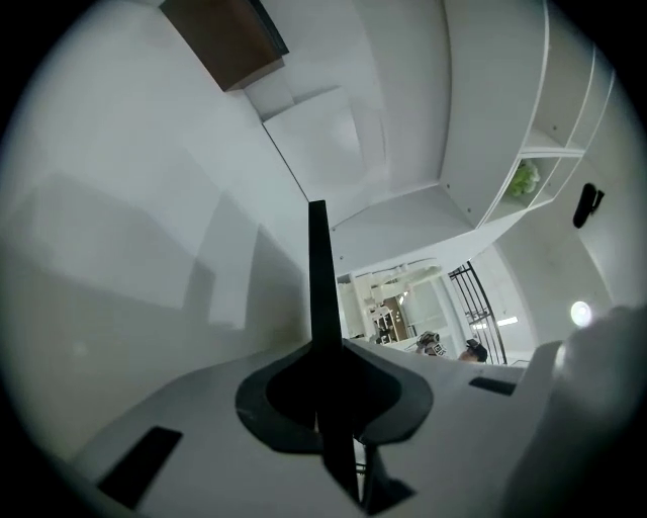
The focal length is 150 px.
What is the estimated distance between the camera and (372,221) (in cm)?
53.0

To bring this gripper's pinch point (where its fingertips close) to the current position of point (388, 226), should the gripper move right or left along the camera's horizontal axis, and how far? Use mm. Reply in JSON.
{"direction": "right", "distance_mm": 210}

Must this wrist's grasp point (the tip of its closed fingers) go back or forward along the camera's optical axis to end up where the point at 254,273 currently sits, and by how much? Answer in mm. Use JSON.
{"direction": "forward", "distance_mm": 20}

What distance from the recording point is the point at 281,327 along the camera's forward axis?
0.467ft

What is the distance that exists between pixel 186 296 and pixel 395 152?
1.844 feet

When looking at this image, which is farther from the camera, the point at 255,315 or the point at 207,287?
the point at 255,315

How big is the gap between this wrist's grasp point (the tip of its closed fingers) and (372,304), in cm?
129.0

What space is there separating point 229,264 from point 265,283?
4.4 centimetres

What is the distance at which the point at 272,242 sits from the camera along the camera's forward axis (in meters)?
0.177

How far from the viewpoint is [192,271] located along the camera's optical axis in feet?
0.239

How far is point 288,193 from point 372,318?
3.998 feet

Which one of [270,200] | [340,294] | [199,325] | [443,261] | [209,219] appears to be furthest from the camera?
[443,261]

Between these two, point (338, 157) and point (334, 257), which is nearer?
point (338, 157)

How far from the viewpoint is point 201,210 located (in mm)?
89

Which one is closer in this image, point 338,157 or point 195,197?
point 195,197

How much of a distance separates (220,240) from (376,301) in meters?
1.373

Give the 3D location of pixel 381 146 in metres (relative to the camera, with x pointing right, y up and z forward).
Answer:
(0.162, 0.338, 0.367)

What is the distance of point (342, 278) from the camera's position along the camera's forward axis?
1.141 metres

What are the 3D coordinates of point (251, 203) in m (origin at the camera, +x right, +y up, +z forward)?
(-0.083, 0.065, 0.155)

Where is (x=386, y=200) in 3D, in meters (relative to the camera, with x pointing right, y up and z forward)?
(0.236, 0.239, 0.546)

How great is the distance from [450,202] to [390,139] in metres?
0.317

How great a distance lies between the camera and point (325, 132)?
300mm

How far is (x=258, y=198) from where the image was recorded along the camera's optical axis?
172mm

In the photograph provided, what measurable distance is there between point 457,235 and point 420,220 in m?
0.135

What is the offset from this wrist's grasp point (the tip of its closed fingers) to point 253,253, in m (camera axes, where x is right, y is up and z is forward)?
(-0.077, 0.062, 0.026)

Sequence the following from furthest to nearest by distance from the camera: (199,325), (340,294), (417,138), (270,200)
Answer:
(340,294) > (417,138) > (270,200) > (199,325)

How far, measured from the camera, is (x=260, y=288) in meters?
0.131
